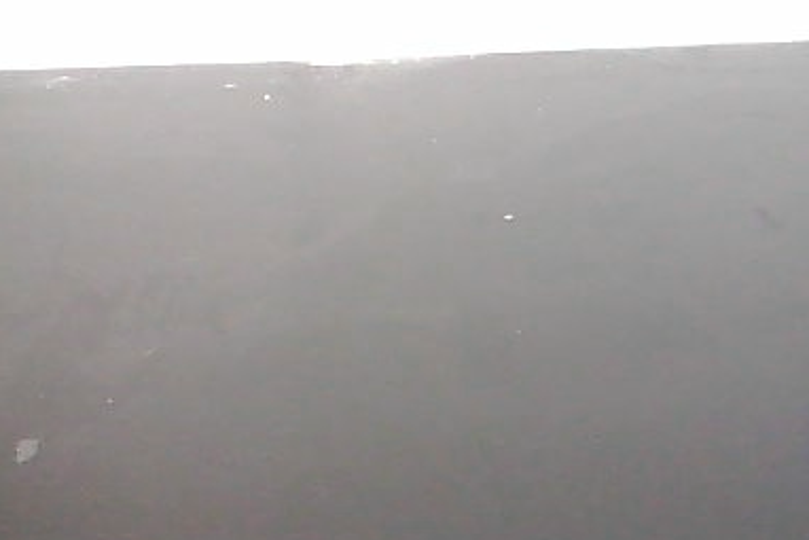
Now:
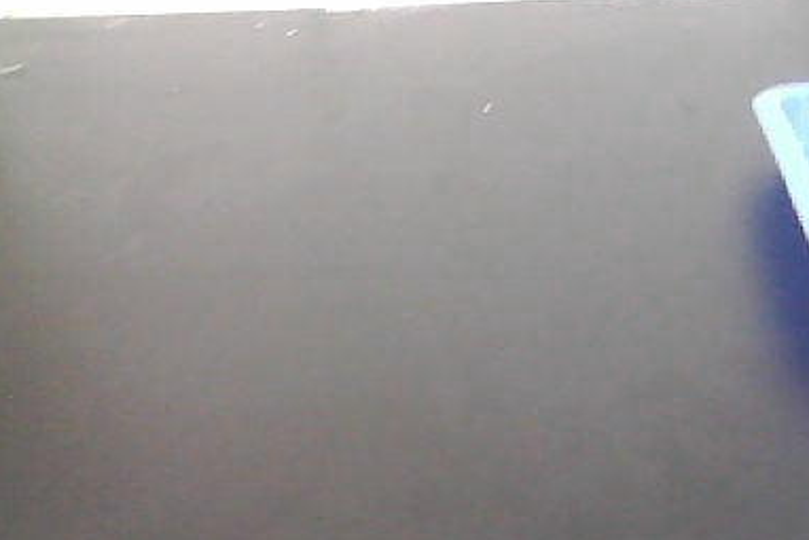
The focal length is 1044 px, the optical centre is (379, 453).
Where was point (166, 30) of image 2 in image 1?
[114, 93]
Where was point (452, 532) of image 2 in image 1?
out of view
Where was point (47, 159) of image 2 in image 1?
out of view
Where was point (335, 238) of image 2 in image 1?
[313, 437]
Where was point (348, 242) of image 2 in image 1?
[330, 444]
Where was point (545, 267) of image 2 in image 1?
[608, 500]
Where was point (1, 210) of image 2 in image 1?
out of view
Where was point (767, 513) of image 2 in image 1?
out of view
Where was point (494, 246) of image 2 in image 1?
[533, 456]
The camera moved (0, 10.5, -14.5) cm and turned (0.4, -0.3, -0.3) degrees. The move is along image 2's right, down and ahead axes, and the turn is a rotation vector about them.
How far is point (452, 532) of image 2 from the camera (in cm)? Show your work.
Match in image 1: out of view, so can't triangulate
Estimated depth ~ 34.0 cm
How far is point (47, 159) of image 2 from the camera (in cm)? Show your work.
Match in image 1: out of view, so can't triangulate
Estimated depth ~ 63.5 cm
